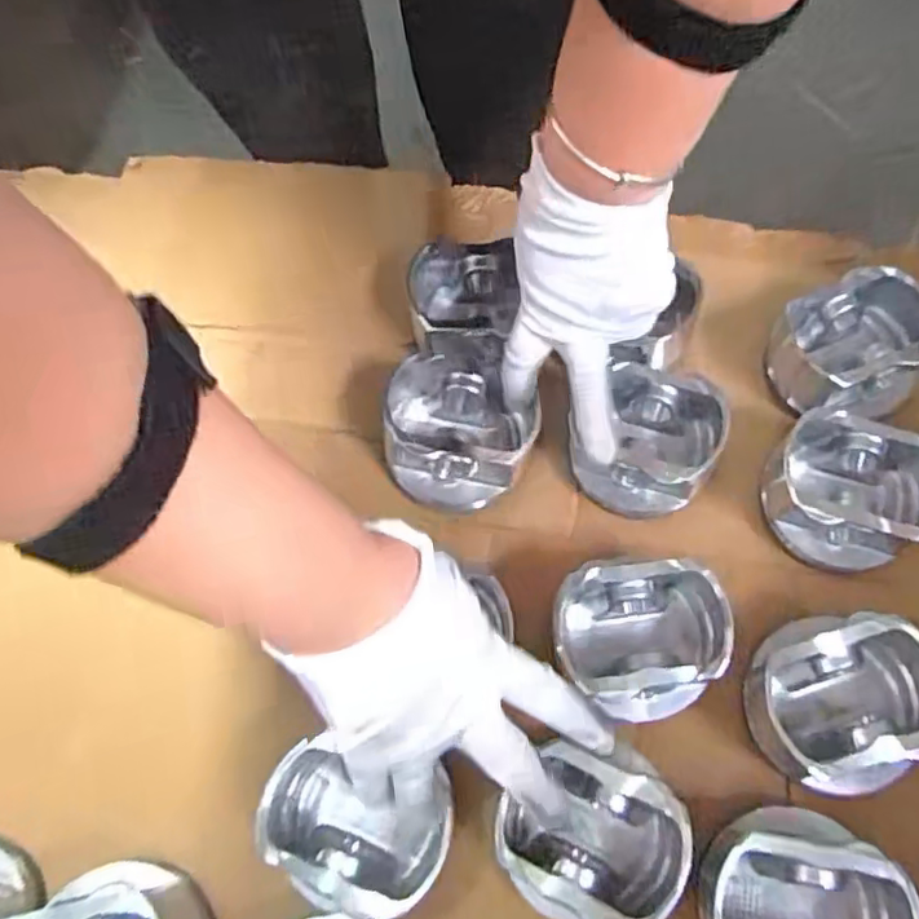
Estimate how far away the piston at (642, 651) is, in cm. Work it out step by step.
Endpoints: (552, 638), (734, 638)
Actual size ~ 10.3 cm
Apparent size = 734 - 552 = 182 px
Focal length ~ 750 px
Distance = focal length * actual size / apparent size = 750 * 10.3 / 182 = 42.4 cm
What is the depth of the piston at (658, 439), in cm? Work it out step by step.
Endpoints: (568, 439), (727, 439)
Actual size ~ 10.2 cm
Apparent size = 727 - 568 = 159 px
Distance = focal length * actual size / apparent size = 750 * 10.2 / 159 = 48.1 cm
